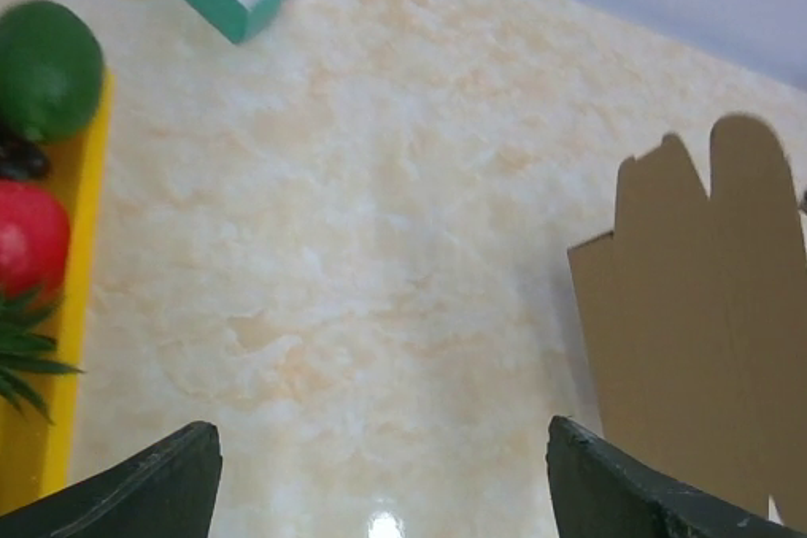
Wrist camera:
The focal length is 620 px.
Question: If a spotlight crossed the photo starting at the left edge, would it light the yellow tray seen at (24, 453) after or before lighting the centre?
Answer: Before.

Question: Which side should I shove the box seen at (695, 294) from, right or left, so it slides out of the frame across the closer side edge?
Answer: Left.

